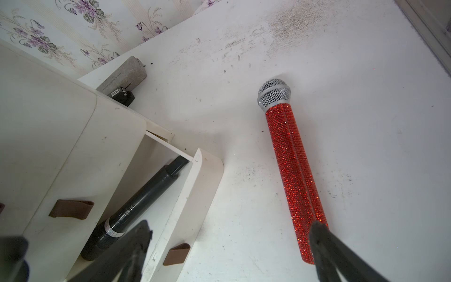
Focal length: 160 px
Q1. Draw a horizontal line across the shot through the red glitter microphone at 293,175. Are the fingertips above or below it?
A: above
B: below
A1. B

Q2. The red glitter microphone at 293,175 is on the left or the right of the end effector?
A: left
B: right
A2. B

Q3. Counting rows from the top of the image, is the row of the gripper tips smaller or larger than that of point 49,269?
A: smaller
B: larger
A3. A

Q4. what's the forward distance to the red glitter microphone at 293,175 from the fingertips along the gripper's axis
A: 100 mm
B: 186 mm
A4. A

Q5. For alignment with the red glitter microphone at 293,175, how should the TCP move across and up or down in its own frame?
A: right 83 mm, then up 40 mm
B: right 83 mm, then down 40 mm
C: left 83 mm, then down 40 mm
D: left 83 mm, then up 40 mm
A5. B

